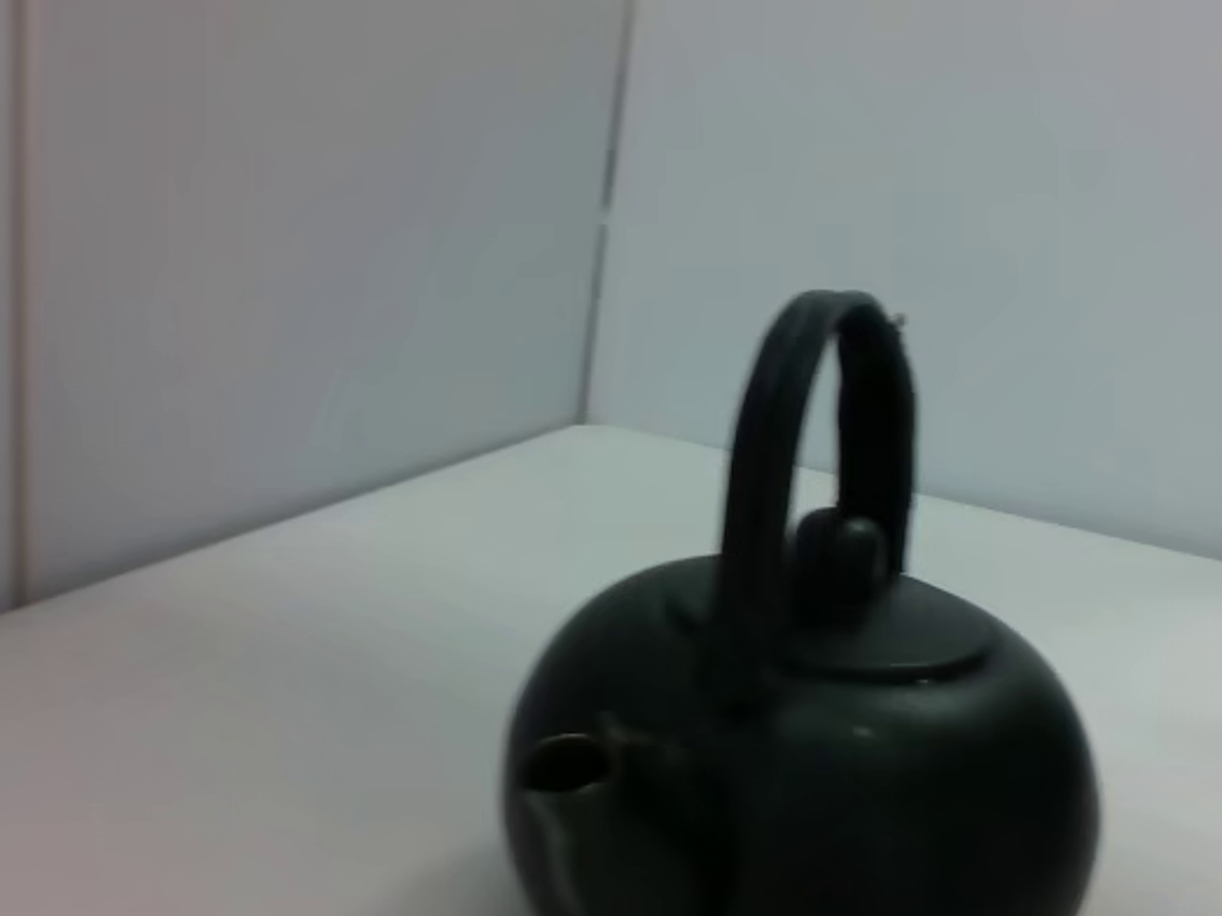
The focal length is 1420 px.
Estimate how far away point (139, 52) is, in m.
0.477
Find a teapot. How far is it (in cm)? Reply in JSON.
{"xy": [832, 819], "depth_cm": 26.7}
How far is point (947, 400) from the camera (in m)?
0.759
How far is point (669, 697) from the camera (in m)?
0.280
